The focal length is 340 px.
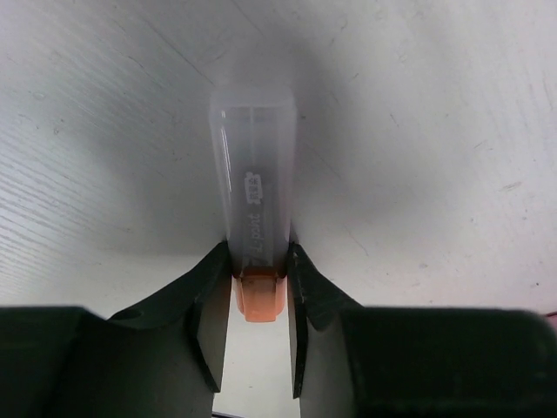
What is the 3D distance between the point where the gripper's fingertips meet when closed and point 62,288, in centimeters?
10.5

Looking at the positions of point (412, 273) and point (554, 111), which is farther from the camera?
point (412, 273)

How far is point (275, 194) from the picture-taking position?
0.355 feet

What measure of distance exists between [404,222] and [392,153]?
38 millimetres

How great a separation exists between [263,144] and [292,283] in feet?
0.137

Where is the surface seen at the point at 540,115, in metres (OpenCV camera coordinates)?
(0.080, -0.029, 0.101)

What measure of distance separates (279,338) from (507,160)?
0.167 m

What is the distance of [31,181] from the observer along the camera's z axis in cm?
11.6

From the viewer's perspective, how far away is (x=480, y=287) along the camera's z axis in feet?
0.588

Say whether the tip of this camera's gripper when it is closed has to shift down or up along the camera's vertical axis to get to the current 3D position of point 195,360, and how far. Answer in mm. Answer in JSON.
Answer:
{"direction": "down", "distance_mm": 18}

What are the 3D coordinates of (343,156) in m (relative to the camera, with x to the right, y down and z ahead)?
(0.023, -0.018, 0.111)

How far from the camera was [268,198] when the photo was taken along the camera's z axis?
0.109 metres

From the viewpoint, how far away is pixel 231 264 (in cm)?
13.6

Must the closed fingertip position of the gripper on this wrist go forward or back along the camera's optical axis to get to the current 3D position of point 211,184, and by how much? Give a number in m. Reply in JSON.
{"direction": "back", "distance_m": 0.030}

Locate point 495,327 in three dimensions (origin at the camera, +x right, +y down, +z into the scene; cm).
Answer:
(2.2, 1.1, 3.3)

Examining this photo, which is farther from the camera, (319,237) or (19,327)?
(319,237)

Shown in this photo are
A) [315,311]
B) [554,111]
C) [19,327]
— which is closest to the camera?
[19,327]

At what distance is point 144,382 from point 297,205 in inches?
3.26

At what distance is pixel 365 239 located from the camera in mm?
145

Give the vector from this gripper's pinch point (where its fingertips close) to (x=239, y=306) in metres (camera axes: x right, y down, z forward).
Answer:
(-0.009, 0.027, 0.008)

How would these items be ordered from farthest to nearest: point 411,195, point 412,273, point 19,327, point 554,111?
point 412,273 → point 411,195 → point 554,111 → point 19,327

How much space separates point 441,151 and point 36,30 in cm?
11.8

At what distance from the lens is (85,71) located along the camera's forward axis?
0.088 meters

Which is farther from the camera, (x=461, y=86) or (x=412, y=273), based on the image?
(x=412, y=273)

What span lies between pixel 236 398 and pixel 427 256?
0.272 meters

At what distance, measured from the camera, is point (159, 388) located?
6.1 cm

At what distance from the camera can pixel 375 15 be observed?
80 millimetres
